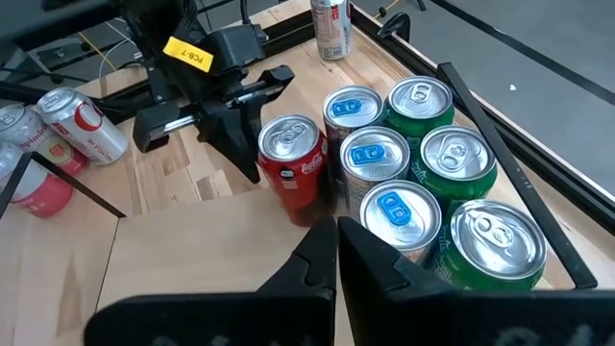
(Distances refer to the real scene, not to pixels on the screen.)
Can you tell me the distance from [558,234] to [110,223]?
0.523 metres

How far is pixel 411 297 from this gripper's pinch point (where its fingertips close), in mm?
55

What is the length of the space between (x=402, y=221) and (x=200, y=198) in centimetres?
34.2

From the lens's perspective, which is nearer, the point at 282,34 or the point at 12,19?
the point at 282,34

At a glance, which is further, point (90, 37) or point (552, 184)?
point (90, 37)

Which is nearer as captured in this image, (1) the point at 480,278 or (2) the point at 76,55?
(1) the point at 480,278

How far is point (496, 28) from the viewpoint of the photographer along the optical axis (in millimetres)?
1983

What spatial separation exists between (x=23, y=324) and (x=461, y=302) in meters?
0.546

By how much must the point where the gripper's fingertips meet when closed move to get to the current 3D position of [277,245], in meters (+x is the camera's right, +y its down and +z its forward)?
(-0.051, 0.064, 0.243)

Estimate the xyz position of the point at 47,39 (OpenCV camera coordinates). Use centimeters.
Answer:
(-68.5, -34.2, 79.4)

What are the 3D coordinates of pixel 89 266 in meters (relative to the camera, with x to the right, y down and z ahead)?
(-0.305, 0.128, 0.420)

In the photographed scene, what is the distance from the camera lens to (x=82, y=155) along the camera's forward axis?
51.4 cm

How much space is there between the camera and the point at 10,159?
40.8 cm

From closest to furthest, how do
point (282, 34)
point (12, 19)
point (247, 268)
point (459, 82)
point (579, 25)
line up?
point (459, 82) < point (247, 268) < point (282, 34) < point (12, 19) < point (579, 25)

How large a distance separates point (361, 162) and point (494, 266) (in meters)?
0.108

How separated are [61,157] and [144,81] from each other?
0.720ft

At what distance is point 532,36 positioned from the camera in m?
1.886

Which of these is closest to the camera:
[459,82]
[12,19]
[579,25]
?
[459,82]

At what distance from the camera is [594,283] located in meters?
0.164

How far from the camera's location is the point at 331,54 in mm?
582

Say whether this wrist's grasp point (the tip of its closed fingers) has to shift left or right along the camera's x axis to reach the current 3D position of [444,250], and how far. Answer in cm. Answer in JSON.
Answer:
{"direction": "right", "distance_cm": 7.6}

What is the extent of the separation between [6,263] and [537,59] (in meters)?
2.302

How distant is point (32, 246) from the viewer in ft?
1.487

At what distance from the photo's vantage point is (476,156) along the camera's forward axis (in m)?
0.233

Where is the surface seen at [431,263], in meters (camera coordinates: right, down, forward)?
(0.083, 0.064, 0.217)

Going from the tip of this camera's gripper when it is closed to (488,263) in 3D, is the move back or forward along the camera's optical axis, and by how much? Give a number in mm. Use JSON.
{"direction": "forward", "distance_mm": 77}

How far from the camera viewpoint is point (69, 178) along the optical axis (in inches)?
13.31
